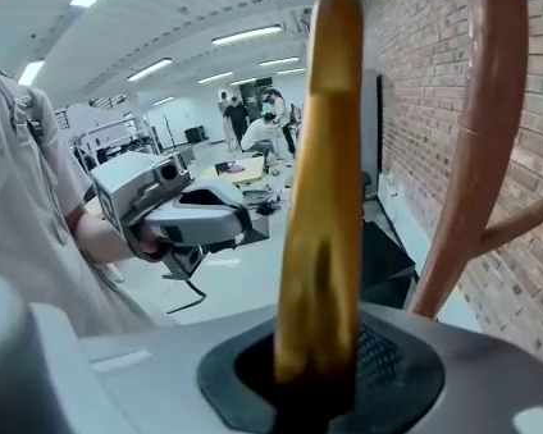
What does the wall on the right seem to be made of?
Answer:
Brick
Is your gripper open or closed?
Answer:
It's hard to tell, because the jaws can't be made out clearly in this view.
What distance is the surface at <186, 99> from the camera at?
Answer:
548.3 cm
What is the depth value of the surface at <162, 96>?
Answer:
556.3 cm
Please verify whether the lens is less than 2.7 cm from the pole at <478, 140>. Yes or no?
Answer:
no
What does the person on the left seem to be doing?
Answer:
Holding a hand-held gripper device
